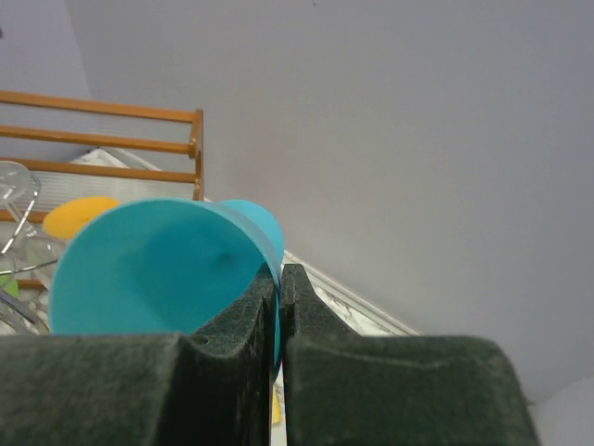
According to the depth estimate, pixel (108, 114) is 23 in from the camera.
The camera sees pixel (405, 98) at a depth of 20 in.
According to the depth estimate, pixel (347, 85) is 21 in from the camera.
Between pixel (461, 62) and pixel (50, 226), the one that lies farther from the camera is pixel (461, 62).
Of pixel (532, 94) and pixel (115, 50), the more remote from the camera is pixel (115, 50).
